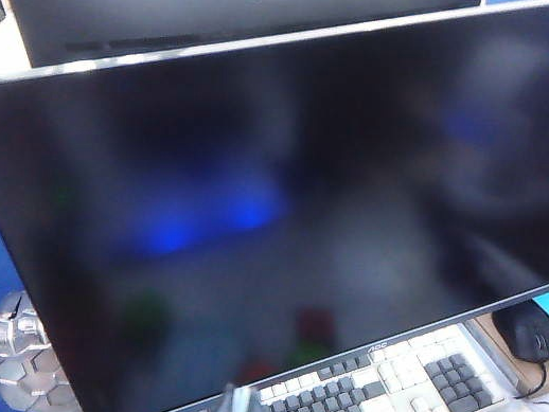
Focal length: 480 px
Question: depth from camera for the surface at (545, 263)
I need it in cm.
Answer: It's about 55.8 cm away.

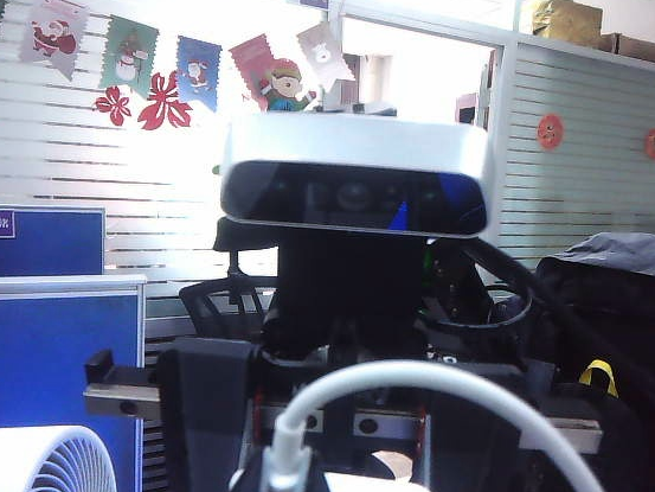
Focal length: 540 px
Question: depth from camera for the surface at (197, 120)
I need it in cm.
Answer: It's about 142.2 cm away.

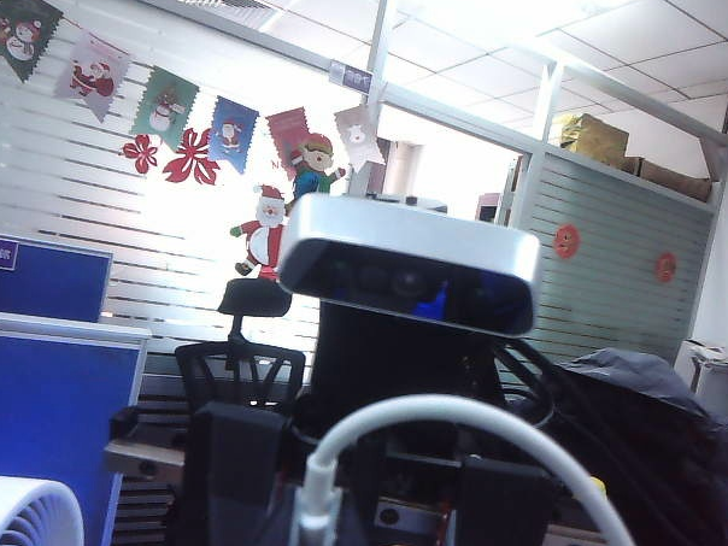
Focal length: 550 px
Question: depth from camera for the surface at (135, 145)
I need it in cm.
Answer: It's about 179.8 cm away.

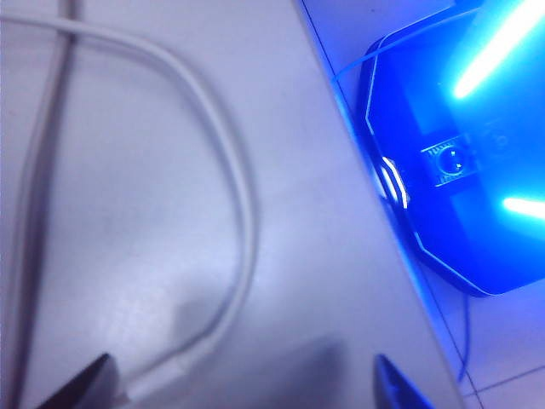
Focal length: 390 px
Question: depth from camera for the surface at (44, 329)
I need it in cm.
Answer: It's about 13.0 cm away.

